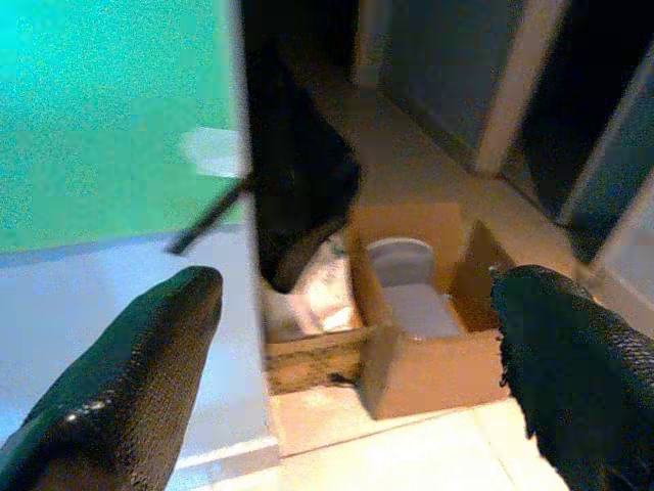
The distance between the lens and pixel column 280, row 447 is 81.5 cm.
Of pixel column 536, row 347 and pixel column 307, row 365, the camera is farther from pixel column 307, row 365.
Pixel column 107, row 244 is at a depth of 38.4 cm.
